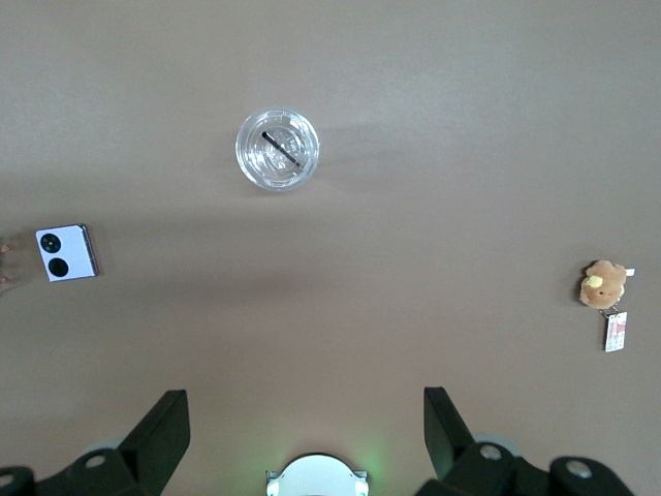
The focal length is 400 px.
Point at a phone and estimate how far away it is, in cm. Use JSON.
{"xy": [66, 254], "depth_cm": 62.6}
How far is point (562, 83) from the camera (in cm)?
58.1
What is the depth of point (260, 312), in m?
0.667
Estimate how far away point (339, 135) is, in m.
0.601
